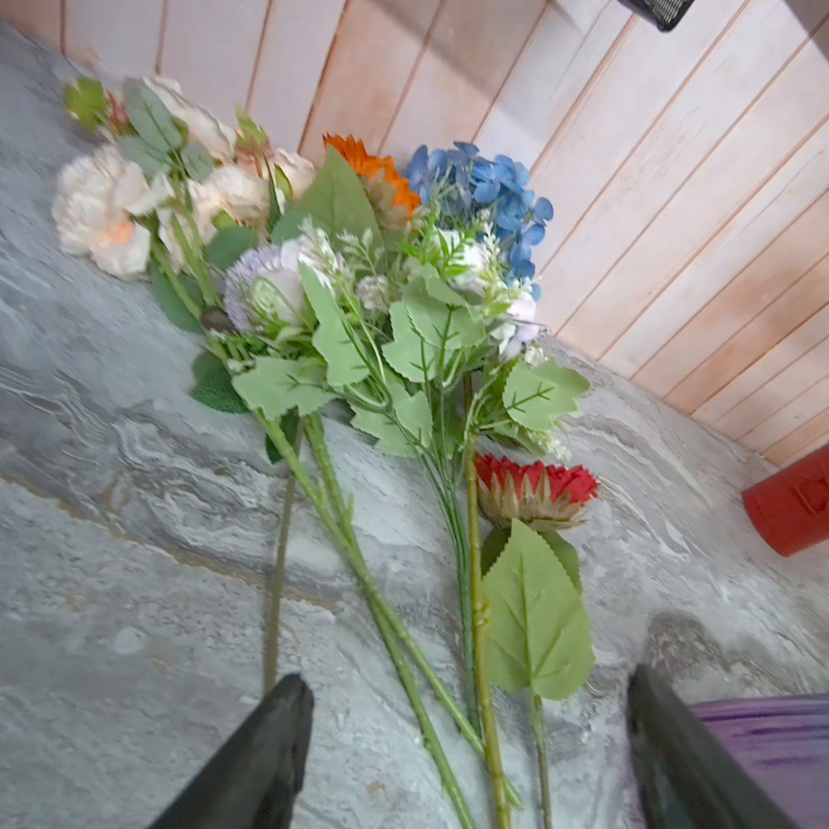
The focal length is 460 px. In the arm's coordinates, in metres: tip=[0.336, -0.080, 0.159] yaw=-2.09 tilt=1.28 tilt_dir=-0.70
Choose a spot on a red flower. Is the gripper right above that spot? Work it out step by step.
Red flower: at (536, 493)
Going straight down, the gripper lands at: (266, 801)
Error right in the picture ≈ 0.113 m
Error up in the picture ≈ 0.146 m
Picture right, in the arm's axes = (cos(yaw), sin(yaw)) = (cos(-2.09), sin(-2.09)) = (-0.496, -0.868)
Picture up, in the arm's axes = (-sin(yaw), cos(yaw)) = (0.868, -0.496)
Move = error right × picture right + error up × picture up = 0.113 × (-0.496, -0.868) + 0.146 × (0.868, -0.496) = (0.071, -0.170) m
Goal = tip + move = (0.336, -0.080) + (0.071, -0.170) = (0.407, -0.250) m
Distance to move = √(0.071² + (-0.170)²) = 0.184 m
Lined up (within 0.02 m)? 0.184 ≥ 0.02, so no
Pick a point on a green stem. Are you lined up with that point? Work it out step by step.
Green stem: at (536, 700)
Going straight down, the gripper lands at: (266, 801)
Error right in the picture ≈ 0.137 m
Error up in the picture ≈ 0.049 m
Picture right, in the arm's axes = (cos(yaw), sin(yaw)) = (cos(-2.09), sin(-2.09)) = (-0.496, -0.868)
Picture up, in the arm's axes = (-sin(yaw), cos(yaw)) = (0.868, -0.496)
Move = error right × picture right + error up × picture up = 0.137 × (-0.496, -0.868) + 0.049 × (0.868, -0.496) = (-0.025, -0.143) m
Goal = tip + move = (0.336, -0.080) + (-0.025, -0.143) = (0.311, -0.223) m
Distance to move = √((-0.025)² + (-0.143)²) = 0.145 m
Lined up (within 0.02 m)? 0.145 ≥ 0.02, so no
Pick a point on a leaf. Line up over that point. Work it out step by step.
Leaf: at (541, 643)
Going straight down, the gripper lands at: (266, 801)
Error right in the picture ≈ 0.132 m
Error up in the picture ≈ 0.074 m
Picture right, in the arm's axes = (cos(yaw), sin(yaw)) = (cos(-2.09), sin(-2.09)) = (-0.496, -0.868)
Picture up, in the arm's axes = (-sin(yaw), cos(yaw)) = (0.868, -0.496)
Move = error right × picture right + error up × picture up = 0.132 × (-0.496, -0.868) + 0.074 × (0.868, -0.496) = (-0.001, -0.151) m
Goal = tip + move = (0.336, -0.080) + (-0.001, -0.151) = (0.335, -0.231) m
Distance to move = √((-0.001)² + (-0.151)²) = 0.151 m
Lined up already (within 0.02 m)? 0.151 ≥ 0.02, so no
